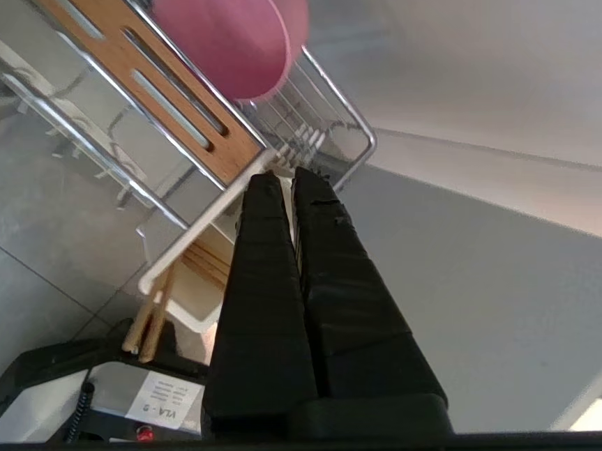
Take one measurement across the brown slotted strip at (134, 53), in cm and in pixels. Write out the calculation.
Real span ≈ 4.4 cm
Opposite edges: (113, 75), (155, 34)
Apparent span = √((155 - 113)² + (75 - 34)²) = 59 px
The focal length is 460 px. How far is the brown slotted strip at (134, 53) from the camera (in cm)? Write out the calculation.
Distance from the camera = focal length · real span / apparent span = 460 · 4.4 / 59 = 34.3 cm
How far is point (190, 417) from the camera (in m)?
0.791
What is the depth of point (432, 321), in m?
0.360
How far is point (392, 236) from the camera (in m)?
0.458
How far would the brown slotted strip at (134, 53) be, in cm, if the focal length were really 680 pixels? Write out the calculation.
Distance from the camera = focal length · real span / apparent span = 680 · 4.4 / 59 = 50.7 cm
